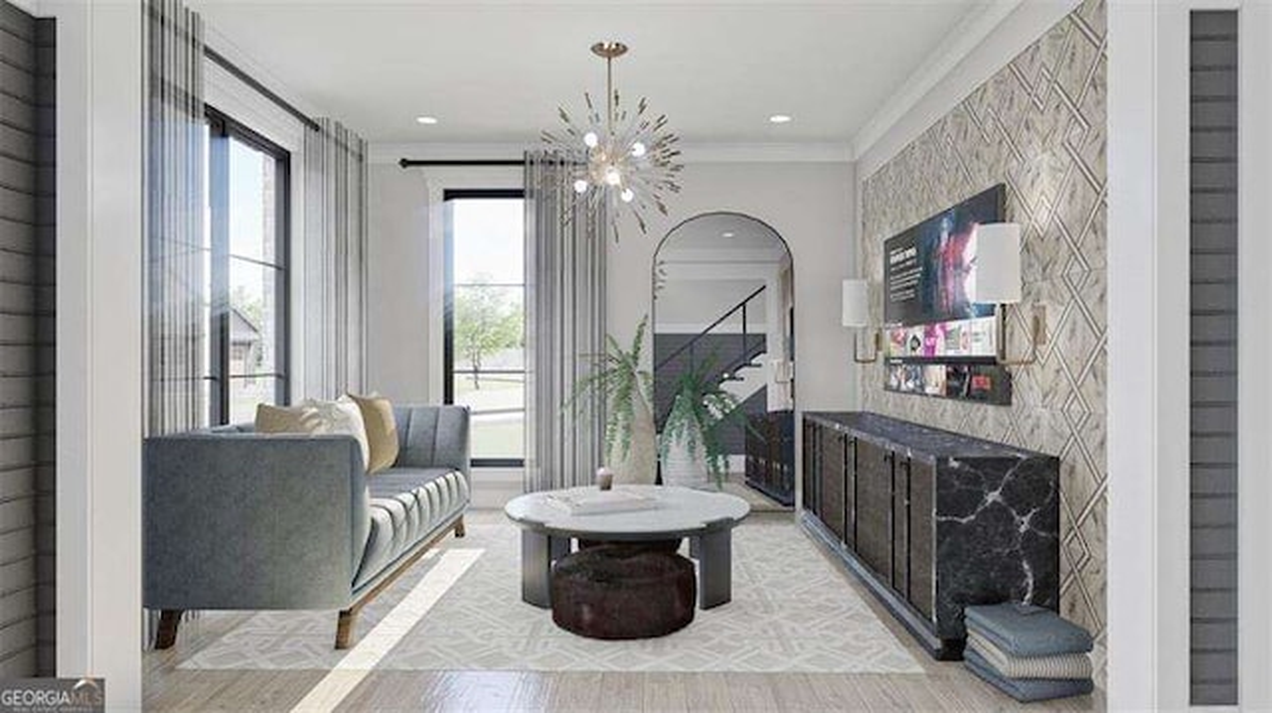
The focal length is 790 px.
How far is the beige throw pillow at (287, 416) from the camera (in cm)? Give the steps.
Endpoints: (254, 418), (321, 420)
Physical size ≈ 31.1 cm
Size in the image = √((321 - 254)² + (420 - 418)²) = 67 px
Distance from the camera = focal length · physical size / size in the image = 790 · 31.1 / 67 = 366.7 cm
